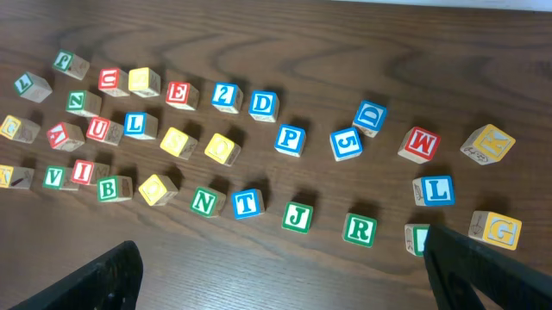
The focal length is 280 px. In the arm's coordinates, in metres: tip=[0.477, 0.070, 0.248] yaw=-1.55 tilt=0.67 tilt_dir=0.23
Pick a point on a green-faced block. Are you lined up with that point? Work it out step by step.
Green-faced block: at (297, 215)
Spot straight below the gripper: (306, 229)
Error right in the image ≈ -0.009 m
Error up in the image ≈ 0.014 m
Image right, in the arm's axes = (cos(yaw), sin(yaw)) = (cos(-1.55), sin(-1.55)) = (0.021, -1.000)
Image up, in the arm's axes = (-sin(yaw), cos(yaw)) = (1.000, 0.021)
Move = error right × image right + error up × image up = -0.009 × (0.021, -1.000) + 0.014 × (1.000, 0.021) = (0.014, 0.009) m
New position = tip + move = (0.477, 0.070) + (0.014, 0.009) = (0.491, 0.079) m
Distance to move = √(0.014² + 0.009²) = 0.017 m
Lined up (within 0.02 m)? 0.017 < 0.02, so yes
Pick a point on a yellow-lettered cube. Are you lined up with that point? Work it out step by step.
Yellow-lettered cube: at (222, 150)
Spot straight below the gripper: (306, 229)
Error right in the image ≈ -0.100 m
Error up in the image ≈ 0.092 m
Image right, in the arm's axes = (cos(yaw), sin(yaw)) = (cos(-1.55), sin(-1.55)) = (0.021, -1.000)
Image up, in the arm's axes = (-sin(yaw), cos(yaw)) = (1.000, 0.021)
Move = error right × image right + error up × image up = -0.100 × (0.021, -1.000) + 0.092 × (1.000, 0.021) = (0.090, 0.102) m
New position = tip + move = (0.477, 0.070) + (0.090, 0.102) = (0.567, 0.172) m
Distance to move = √(0.090² + 0.102²) = 0.136 m
Lined up (within 0.02 m)? 0.136 ≥ 0.02, so no
